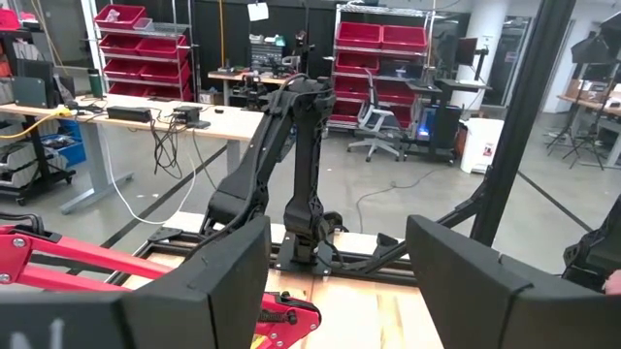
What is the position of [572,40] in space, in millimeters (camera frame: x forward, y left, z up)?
(4443, -3715, 1961)

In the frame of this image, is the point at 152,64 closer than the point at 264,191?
No

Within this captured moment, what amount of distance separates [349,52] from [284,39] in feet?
3.29

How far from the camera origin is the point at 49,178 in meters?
2.62

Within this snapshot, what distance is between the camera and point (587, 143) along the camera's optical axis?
14.957 ft

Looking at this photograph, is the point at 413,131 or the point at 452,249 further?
the point at 413,131

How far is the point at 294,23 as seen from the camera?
4.36 meters

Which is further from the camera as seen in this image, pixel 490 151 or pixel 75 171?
pixel 490 151

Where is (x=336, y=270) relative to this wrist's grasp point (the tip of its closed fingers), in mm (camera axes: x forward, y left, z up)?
(601, -42, -193)

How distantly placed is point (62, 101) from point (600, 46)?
5916mm

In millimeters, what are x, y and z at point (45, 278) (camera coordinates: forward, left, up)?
(217, 187, -71)

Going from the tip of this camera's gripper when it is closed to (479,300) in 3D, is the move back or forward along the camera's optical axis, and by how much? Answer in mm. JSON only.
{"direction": "back", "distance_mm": 42}

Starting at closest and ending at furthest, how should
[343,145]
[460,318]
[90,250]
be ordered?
[460,318], [90,250], [343,145]

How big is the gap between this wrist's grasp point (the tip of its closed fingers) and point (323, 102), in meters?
0.45

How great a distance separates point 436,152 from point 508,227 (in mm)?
1420

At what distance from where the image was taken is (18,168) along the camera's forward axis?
2.39 m

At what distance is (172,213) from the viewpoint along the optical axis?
2.48 metres

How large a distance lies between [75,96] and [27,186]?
2.815 feet

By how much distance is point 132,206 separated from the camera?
8.293ft

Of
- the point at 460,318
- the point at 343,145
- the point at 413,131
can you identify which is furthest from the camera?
the point at 343,145

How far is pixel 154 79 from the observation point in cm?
441.5

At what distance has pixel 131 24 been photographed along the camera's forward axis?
14.073 feet

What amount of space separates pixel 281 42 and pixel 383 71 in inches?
58.43

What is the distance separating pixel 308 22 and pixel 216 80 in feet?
5.15

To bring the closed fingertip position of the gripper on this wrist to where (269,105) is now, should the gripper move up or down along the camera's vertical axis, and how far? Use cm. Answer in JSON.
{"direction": "up", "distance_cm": 13.5}

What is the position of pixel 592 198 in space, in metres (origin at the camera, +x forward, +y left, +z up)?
(3.353, -3.015, -0.227)

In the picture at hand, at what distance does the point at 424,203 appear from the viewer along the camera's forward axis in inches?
116.75
